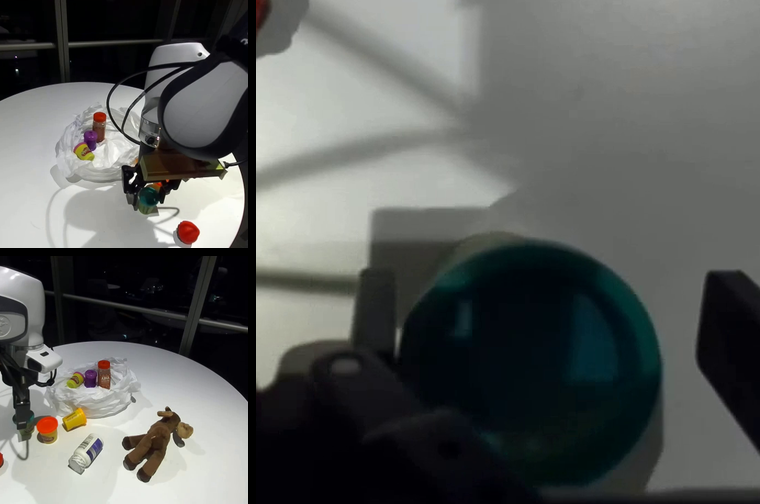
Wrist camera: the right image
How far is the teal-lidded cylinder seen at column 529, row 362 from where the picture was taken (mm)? 162 millimeters
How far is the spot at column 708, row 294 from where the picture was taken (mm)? 169 millimeters
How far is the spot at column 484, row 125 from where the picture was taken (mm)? 202 millimeters
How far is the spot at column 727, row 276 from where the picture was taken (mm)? 163 millimeters
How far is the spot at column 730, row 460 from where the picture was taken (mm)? 229 millimeters
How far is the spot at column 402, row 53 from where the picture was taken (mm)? 196 millimeters
